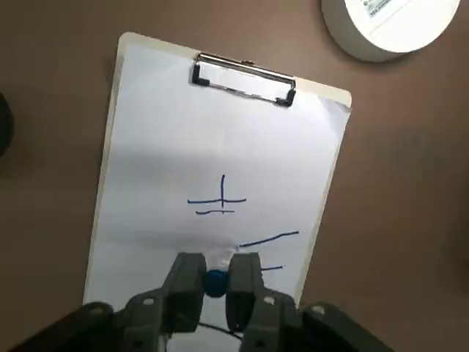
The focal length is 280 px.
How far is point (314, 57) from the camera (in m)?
0.27
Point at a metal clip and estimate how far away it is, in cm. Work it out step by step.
Location: (244, 80)
Endpoints: (194, 66), (295, 92)
Size in pixels = √((295 − 194)² + (92 − 66)²) = 104 px
Actual size ≈ 9.5 cm
Distance from the camera = focal length × actual size / size in pixels = 280 × 9.5 / 104 = 25.6 cm
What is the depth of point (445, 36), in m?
0.29
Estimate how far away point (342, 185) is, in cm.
29.9
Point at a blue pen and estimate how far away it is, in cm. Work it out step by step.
Location: (215, 282)
Endpoints: (216, 269), (216, 297)
Size in pixels = 297 − 269 = 28 px
Actual size ≈ 1.3 cm
Distance from the camera = focal length × actual size / size in pixels = 280 × 1.3 / 28 = 13.0 cm
